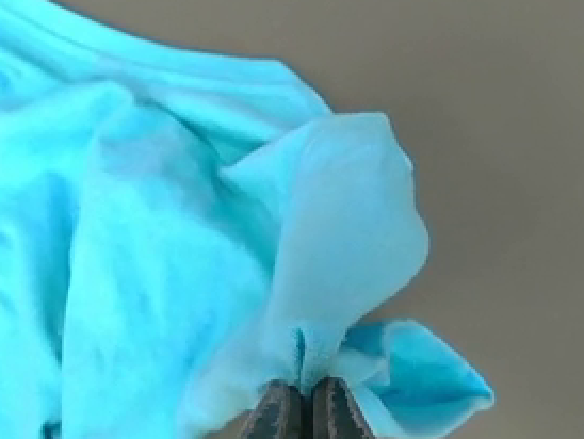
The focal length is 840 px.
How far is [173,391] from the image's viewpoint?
1.141ft

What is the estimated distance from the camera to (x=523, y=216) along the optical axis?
36.0 cm

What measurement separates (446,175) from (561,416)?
0.378ft

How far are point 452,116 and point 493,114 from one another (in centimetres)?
1.8

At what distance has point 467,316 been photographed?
1.180 ft

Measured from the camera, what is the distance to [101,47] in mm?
420

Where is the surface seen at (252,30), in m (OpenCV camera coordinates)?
(-0.018, -0.088, 0.403)

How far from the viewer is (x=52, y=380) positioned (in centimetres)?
39.0

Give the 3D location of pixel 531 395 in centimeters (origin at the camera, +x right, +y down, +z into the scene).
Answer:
(10.3, 7.5, 34.8)

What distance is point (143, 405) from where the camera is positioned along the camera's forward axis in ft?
1.14

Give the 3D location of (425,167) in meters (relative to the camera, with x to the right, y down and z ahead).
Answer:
(0.060, -0.023, 0.374)

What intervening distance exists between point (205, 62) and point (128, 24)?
4.7 cm

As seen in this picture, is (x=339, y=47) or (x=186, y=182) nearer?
(x=186, y=182)

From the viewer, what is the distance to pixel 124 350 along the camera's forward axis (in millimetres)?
347

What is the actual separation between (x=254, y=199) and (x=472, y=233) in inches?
3.78

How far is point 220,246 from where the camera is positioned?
1.097 ft

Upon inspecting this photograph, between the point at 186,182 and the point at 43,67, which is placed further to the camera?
the point at 43,67

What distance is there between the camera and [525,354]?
35.1cm

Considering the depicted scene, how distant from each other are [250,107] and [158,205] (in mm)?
76

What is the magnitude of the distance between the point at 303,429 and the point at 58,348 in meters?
0.30
